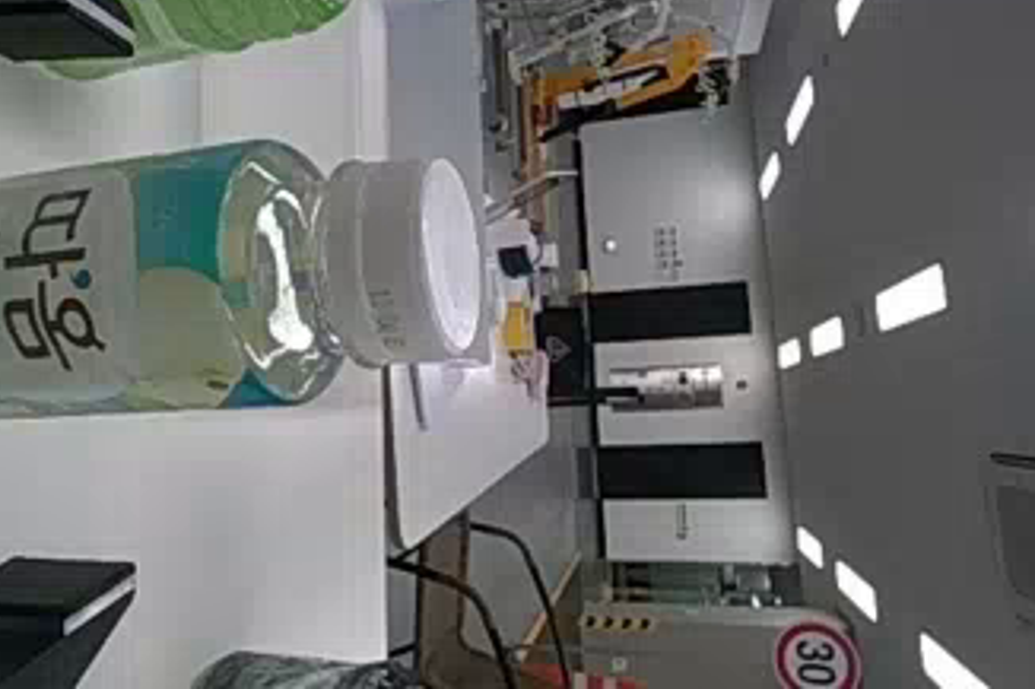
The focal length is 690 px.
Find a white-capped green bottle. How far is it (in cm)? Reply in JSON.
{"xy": [169, 284], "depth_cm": 12.5}
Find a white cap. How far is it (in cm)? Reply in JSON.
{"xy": [404, 265], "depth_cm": 13.2}
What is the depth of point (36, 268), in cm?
13.0
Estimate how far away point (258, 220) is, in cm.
12.8
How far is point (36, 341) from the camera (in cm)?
13.2
